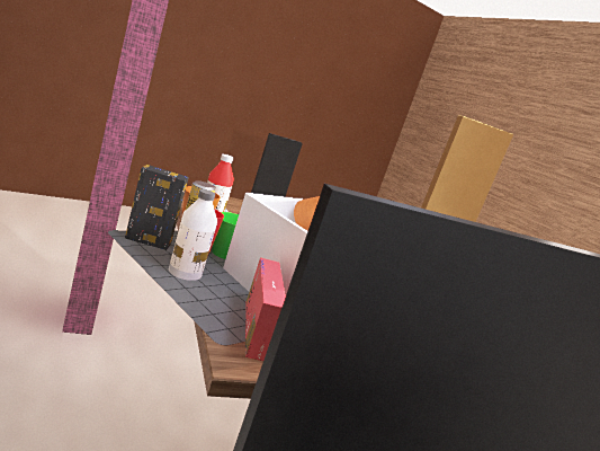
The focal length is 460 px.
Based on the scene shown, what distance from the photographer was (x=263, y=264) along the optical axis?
81.0 cm

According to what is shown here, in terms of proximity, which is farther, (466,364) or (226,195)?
(226,195)

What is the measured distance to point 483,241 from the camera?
1.468 feet

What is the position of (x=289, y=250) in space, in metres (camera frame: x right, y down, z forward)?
(-0.019, 0.045, 0.830)

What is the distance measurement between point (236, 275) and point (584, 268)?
2.023 ft

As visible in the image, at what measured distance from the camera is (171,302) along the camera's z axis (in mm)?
2616

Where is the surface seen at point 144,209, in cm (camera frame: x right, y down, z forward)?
(-31.9, -3.3, 94.0)

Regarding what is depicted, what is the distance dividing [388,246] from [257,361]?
36.5 cm

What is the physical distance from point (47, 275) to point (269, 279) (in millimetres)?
2155

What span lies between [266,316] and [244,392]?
10.8 centimetres

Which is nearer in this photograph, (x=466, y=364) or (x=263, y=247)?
(x=466, y=364)

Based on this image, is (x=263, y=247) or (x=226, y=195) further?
(x=226, y=195)

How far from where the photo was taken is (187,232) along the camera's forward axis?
845 millimetres

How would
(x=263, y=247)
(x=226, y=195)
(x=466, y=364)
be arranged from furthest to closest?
1. (x=226, y=195)
2. (x=263, y=247)
3. (x=466, y=364)

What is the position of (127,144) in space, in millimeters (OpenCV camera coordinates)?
(-704, -328, 1867)

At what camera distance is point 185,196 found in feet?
3.662

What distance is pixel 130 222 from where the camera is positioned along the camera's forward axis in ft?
3.106

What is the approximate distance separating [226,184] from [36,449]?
1.097 meters

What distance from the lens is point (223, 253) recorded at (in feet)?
3.338

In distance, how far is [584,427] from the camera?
611 mm

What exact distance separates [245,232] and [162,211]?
18.0 cm

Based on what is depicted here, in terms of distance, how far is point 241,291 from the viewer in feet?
2.951

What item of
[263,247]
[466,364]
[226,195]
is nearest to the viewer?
[466,364]
